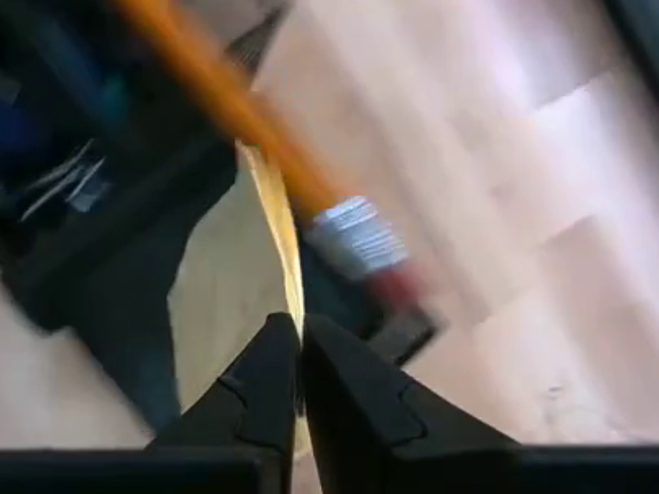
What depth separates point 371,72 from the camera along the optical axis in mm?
239

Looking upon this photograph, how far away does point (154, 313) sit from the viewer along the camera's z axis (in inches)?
7.93

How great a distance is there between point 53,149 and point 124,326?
0.072 meters

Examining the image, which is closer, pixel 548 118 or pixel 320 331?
pixel 320 331

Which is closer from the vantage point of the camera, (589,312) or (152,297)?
(152,297)

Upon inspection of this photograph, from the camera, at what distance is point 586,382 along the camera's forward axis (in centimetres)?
26.0

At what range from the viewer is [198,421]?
0.062 meters

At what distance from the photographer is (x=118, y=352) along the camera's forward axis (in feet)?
0.648

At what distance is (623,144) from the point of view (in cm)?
27.4

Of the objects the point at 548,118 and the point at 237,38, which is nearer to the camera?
the point at 237,38

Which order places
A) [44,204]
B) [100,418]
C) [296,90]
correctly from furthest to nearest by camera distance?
[296,90], [100,418], [44,204]

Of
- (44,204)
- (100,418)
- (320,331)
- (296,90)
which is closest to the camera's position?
(320,331)

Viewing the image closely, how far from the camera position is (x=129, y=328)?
0.199 meters

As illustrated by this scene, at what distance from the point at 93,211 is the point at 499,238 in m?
0.176

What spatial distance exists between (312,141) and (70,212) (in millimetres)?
106

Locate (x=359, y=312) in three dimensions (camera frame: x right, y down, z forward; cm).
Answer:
(1.2, 2.7, 22.5)

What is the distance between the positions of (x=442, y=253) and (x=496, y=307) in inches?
1.38

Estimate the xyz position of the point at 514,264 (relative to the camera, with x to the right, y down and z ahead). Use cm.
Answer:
(8.2, 0.8, 25.3)

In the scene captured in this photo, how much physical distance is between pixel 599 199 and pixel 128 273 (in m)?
0.218

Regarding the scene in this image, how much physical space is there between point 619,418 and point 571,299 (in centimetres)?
6.0

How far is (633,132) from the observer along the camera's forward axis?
0.276m

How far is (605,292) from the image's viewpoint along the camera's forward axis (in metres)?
0.266

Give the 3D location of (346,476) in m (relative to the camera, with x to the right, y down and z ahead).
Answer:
(0.002, 0.033, 0.076)
